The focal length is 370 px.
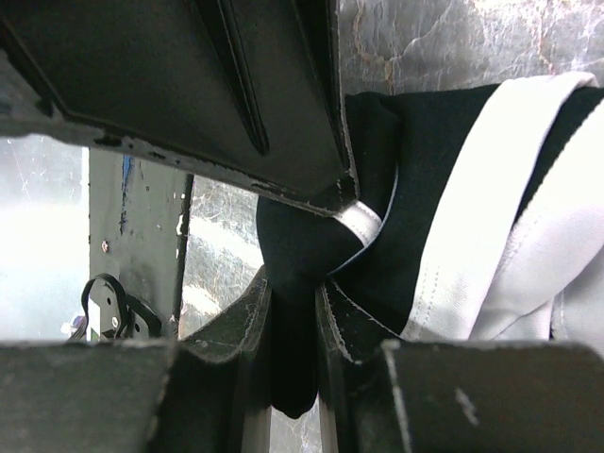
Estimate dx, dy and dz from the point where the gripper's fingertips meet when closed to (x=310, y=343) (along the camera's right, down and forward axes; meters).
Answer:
(0.005, 0.016, -0.030)

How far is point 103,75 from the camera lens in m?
0.064

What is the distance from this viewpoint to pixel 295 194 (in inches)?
3.93

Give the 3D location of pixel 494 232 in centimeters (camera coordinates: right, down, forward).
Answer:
(4.6, 0.1, 8.7)

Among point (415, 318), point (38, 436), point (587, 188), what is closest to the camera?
point (38, 436)

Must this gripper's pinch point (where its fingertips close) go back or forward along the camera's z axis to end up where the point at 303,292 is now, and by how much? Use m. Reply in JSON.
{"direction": "back", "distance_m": 0.032}

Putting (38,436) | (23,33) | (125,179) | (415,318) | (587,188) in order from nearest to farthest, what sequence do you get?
1. (38,436)
2. (23,33)
3. (587,188)
4. (415,318)
5. (125,179)

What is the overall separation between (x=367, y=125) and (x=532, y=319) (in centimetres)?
7.2

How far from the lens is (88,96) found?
0.207ft

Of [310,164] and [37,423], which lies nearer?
[37,423]

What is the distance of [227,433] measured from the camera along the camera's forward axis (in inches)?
2.41

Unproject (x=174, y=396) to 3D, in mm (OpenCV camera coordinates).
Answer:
(-15, 20, 43)

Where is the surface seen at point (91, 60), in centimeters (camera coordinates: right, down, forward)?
(-3.5, -2.8, 6.2)

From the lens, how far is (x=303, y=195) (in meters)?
0.101

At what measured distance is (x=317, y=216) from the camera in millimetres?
116

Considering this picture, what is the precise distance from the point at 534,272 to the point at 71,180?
0.325 metres

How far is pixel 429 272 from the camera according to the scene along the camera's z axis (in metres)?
0.099

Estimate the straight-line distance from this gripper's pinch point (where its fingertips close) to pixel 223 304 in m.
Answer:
0.072

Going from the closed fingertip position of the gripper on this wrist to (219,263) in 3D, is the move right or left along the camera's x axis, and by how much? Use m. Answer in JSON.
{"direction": "left", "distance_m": 0.042}

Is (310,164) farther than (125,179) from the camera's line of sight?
No

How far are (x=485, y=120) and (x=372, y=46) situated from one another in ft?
0.188

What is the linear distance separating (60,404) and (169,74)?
0.060 meters

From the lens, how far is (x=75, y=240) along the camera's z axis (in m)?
0.312

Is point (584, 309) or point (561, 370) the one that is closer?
point (561, 370)

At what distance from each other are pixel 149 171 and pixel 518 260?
0.207 m

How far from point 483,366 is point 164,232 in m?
0.219

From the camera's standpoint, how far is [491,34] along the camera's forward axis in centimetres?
10.7
